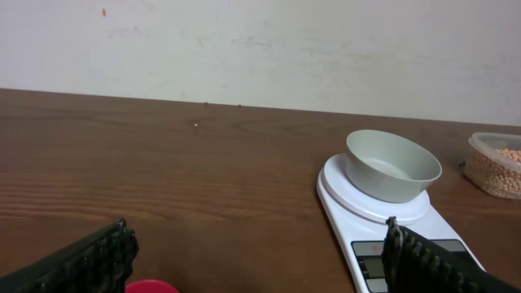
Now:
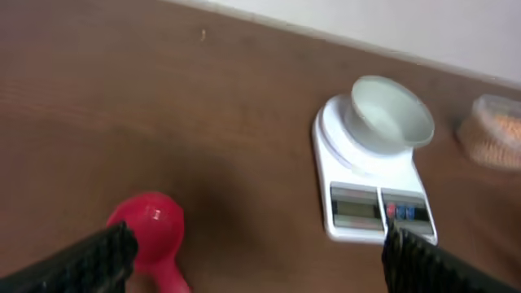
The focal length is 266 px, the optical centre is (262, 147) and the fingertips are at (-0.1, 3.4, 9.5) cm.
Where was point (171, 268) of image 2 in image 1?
out of view
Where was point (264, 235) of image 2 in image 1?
out of view
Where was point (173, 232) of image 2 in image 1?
out of view
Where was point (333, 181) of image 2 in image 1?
[353, 240]
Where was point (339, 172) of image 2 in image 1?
[357, 229]
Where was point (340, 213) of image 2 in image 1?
[373, 277]
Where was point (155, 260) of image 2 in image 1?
out of view
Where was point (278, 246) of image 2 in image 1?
out of view
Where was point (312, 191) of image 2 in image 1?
[333, 256]
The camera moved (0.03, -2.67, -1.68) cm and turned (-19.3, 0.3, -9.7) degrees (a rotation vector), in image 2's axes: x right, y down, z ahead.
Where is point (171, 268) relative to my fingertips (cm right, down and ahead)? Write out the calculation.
Same point in image 1: out of view, so can't triangulate
Estimated depth ≈ 22.1 cm
Right of the camera ≈ -7.7 cm
Down from the camera ≈ 10.2 cm
Offset = (right, down, depth) - fingertips = (-7.7, 10.2, 22.1) - (-0.1, 3.4, 9.5) = (-7.6, 6.8, 12.6) cm
Would the fingertips close on that exact spot? no
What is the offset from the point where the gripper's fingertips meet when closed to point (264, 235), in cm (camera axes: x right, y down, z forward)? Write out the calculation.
Same point in image 1: out of view, so can't triangulate
Estimated depth ≈ 28.4 cm
Right of the camera = (x - centre x) * depth / focal length = (264 - 262) * 28.4 / 266 = 0.2 cm
Down from the camera = (y - centre y) * depth / focal length = (235 - 147) * 28.4 / 266 = 9.4 cm
Offset = (right, down, depth) - fingertips = (0.2, 9.4, 28.4) - (-0.1, 3.4, 9.5) = (0.3, 6.0, 18.9) cm
Would the fingertips close on that exact spot? no
